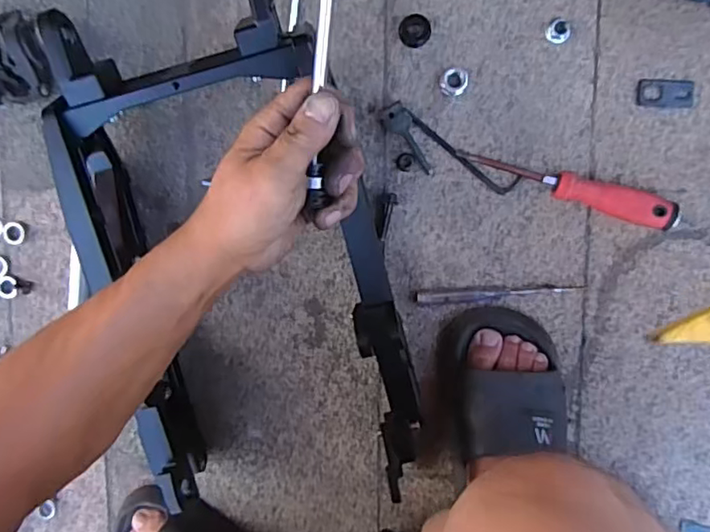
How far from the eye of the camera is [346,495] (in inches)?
24.39

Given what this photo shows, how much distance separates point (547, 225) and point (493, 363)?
14.7cm

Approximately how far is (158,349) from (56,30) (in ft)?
0.989

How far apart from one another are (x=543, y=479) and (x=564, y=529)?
1.15 inches

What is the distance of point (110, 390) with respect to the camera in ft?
1.091

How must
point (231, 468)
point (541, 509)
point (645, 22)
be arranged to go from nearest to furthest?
point (541, 509)
point (645, 22)
point (231, 468)

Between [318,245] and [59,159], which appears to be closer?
[59,159]

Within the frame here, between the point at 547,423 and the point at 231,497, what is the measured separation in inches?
13.26

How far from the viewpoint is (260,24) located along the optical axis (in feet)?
1.529

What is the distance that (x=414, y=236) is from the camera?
0.592m

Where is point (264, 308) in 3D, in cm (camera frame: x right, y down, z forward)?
(-9.4, 4.5, 60.6)

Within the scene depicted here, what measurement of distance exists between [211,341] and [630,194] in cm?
43.7

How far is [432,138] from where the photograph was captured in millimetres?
577

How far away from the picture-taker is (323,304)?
60.3 centimetres

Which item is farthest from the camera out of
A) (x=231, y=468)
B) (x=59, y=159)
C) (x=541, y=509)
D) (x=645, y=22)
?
(x=231, y=468)

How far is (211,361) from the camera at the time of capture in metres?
0.614

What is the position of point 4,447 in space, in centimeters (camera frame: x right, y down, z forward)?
(-17.9, 9.2, 29.3)

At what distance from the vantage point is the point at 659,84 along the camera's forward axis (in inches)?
22.10

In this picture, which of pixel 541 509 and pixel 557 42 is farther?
pixel 557 42

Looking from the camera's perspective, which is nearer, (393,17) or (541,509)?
(541,509)

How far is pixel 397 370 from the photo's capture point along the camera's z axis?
520mm

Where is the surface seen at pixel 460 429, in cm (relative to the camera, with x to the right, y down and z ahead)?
(10.0, 15.6, 56.0)

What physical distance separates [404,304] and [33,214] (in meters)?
0.401
